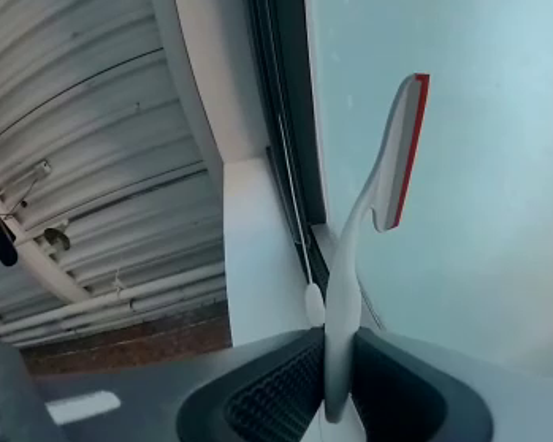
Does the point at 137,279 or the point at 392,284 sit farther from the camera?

The point at 137,279 is further.

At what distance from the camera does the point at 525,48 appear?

Depth: 5.4cm.

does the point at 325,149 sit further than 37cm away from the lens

Yes

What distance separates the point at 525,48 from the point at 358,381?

Around 17.3cm.

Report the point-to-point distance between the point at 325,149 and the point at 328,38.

Looks like 23.3cm.

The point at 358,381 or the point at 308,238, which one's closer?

Going with the point at 358,381.

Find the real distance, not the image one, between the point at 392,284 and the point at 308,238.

My estimate is 37.8cm.

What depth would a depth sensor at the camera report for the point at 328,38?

Its depth is about 28.9cm.

